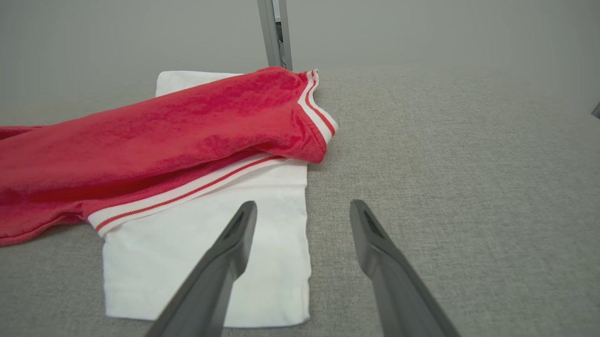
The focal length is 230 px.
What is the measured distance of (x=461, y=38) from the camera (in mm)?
557

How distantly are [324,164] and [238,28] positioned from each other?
1.764ft

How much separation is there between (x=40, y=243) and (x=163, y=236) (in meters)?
0.09

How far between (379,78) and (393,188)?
20.6 cm

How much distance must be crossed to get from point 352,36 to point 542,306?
24.08 inches

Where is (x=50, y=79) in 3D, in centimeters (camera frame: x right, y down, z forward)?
(-73.1, -26.0, 65.1)

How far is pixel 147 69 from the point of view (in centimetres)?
63.5

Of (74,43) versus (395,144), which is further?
(74,43)

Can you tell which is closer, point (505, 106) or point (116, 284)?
point (116, 284)

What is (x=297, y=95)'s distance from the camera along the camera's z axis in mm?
247

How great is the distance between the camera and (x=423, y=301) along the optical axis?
61mm

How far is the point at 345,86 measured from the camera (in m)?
0.30

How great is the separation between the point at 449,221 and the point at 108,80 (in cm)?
86.8

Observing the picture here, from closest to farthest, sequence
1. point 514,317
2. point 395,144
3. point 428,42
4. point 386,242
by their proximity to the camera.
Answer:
point 386,242 < point 514,317 < point 395,144 < point 428,42

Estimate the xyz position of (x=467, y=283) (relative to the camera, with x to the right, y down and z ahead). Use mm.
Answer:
(89, 62, 120)

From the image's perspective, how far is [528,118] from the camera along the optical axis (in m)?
0.22

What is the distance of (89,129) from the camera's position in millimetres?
186

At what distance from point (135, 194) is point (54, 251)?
0.197 feet

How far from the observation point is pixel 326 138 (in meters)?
0.17

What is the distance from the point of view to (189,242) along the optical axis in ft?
0.46

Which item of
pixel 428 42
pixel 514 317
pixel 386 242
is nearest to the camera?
pixel 386 242

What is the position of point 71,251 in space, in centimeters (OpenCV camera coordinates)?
(-14.8, 5.5, 14.6)
